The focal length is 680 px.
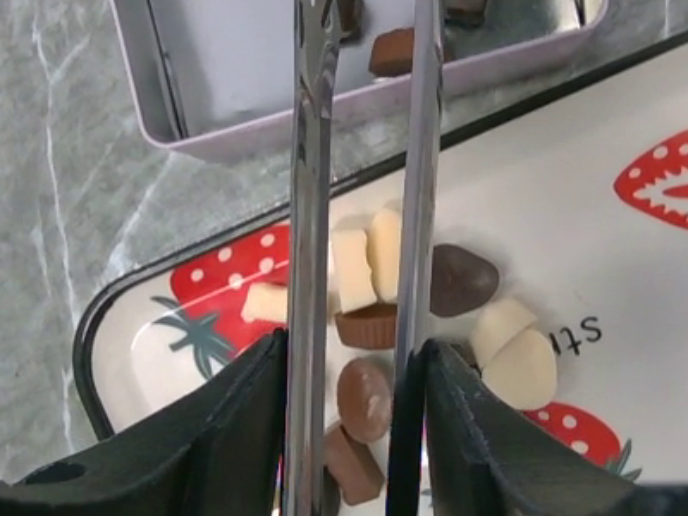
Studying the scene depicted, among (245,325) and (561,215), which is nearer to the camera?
(561,215)

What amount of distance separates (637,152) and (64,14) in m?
0.277

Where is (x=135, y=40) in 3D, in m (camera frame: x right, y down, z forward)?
(-0.089, -0.092, 0.293)

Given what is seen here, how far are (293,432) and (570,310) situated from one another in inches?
7.69

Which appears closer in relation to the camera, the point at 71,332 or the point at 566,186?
the point at 566,186

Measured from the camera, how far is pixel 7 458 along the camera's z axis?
34.3cm

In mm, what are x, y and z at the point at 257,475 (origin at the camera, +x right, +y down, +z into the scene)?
(-15, 37, 113)

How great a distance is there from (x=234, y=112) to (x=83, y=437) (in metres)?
0.176

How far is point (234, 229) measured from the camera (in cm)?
30.8

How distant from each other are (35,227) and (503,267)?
22.7 centimetres

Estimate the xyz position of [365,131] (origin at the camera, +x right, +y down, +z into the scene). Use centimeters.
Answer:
(1.0, -5.8, 31.2)

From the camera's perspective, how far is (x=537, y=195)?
29.7cm

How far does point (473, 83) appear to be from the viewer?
292mm

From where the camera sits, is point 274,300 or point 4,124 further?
point 4,124

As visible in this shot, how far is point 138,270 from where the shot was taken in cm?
31.4

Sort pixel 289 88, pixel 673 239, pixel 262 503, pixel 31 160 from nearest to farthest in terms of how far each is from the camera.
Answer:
pixel 262 503 < pixel 673 239 < pixel 289 88 < pixel 31 160

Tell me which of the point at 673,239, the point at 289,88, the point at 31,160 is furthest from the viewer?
the point at 31,160

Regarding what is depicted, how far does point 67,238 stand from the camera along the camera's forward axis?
1.103ft

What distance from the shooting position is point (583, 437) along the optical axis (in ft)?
0.971

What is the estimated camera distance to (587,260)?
29.4cm

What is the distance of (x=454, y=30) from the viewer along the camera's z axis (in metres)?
0.305

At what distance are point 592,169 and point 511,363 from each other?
0.306ft

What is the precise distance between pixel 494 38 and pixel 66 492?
11.18 inches
